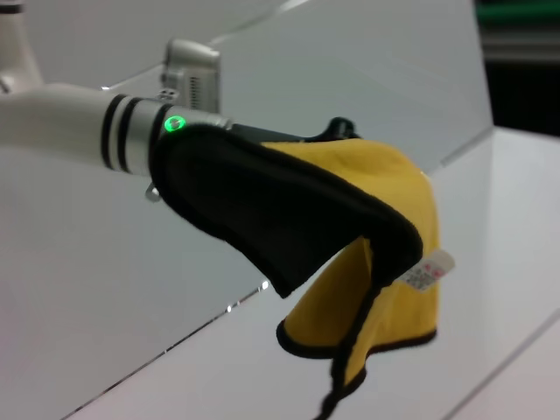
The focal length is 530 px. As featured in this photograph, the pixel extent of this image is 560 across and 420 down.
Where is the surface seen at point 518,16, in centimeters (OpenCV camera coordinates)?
(57.3, -48.1, 131.9)

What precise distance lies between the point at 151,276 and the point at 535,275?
1.913 ft

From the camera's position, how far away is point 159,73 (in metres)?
0.76

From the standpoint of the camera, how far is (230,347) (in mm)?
855

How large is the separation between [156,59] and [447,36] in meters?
0.59

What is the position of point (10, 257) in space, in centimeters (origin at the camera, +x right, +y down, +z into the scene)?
(-37.3, 6.3, 72.3)

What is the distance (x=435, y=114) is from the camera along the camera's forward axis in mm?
1083

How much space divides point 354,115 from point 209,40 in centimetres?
31.4

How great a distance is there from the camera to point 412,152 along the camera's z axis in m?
1.08

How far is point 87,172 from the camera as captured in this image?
747 millimetres

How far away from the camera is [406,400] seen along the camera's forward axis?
2.239ft

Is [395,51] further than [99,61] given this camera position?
Yes

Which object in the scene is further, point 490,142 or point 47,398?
point 490,142

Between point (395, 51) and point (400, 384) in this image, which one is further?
point (395, 51)

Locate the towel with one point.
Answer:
(367,290)

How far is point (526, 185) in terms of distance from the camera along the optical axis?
966 millimetres

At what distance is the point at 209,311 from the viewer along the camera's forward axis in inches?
36.61

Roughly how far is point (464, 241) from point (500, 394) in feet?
0.98
